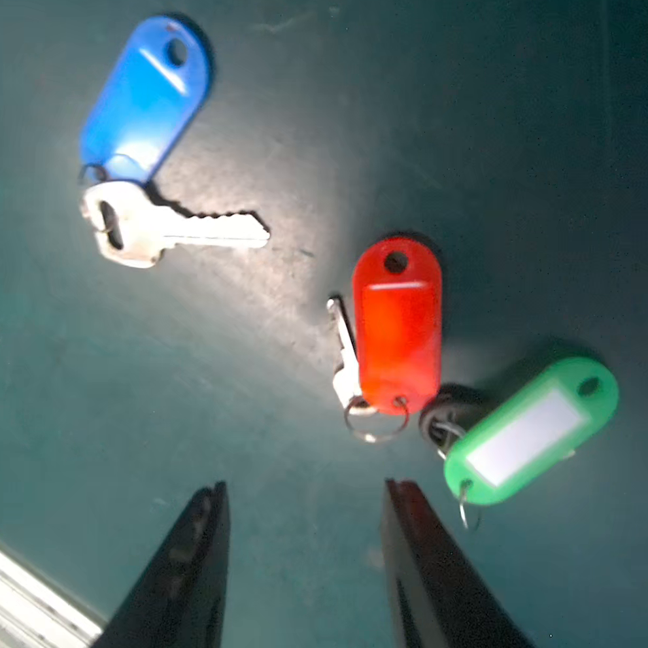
More than 10mm wide: is that true of the red-tagged key at (399, 331)?
A. No
B. Yes
Answer:
B. Yes
Compute the real length of the red-tagged key at (399, 331).
A. 23mm
B. 49mm
Answer:
B. 49mm
Tell me how far into the scene the green-tagged key at (531, 433) sits, measured from the camera.
A. 114mm
B. 70mm
Answer:
A. 114mm
need distance the blue-tagged key at (143, 93) to the red-tagged key at (399, 331)
A. 27mm
B. 48mm
C. 15mm
D. 87mm
Answer:
D. 87mm
